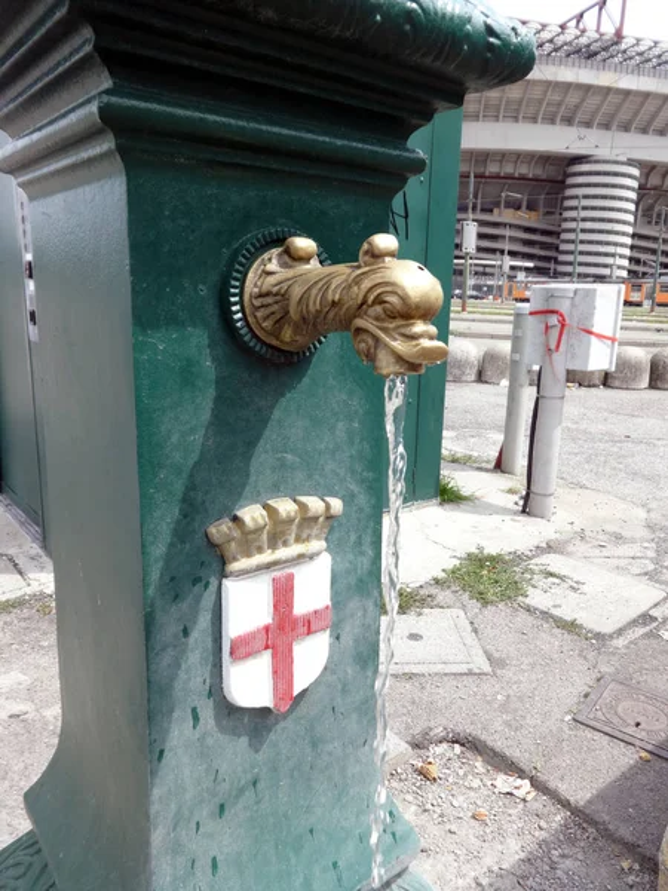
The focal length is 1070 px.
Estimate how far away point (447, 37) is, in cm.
105.3
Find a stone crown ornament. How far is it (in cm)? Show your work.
Position in the image: (273, 533)
Opposite edges: (218, 550), (342, 511)
Size in pixels = sqrt((342 - 218)**2 + (550 - 511)**2) = 130 px
Physical size ~ 13.2 cm
Depth = focal length * physical size / size in pixels = 1070 * 13.2 / 130 = 108.6 cm
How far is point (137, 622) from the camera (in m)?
1.067
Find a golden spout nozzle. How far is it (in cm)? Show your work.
Position in the image: (348, 303)
Opposite edges: (245, 282), (431, 320)
Size in pixels = sqrt((431 - 245)**2 + (320 - 282)**2) = 190 px
Physical size ~ 17.7 cm
Depth = focal length * physical size / size in pixels = 1070 * 17.7 / 190 = 99.7 cm
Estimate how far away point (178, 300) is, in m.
1.040
